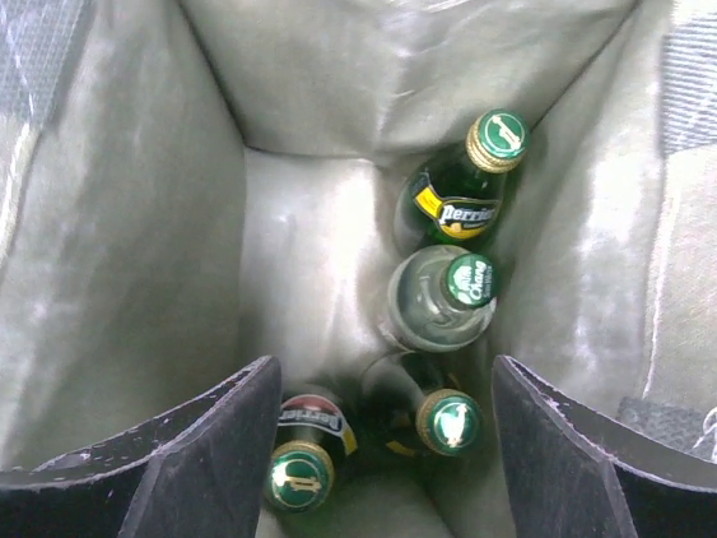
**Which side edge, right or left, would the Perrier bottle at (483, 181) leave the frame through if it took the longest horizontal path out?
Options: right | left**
left

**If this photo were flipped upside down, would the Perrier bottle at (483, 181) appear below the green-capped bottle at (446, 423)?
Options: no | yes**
yes

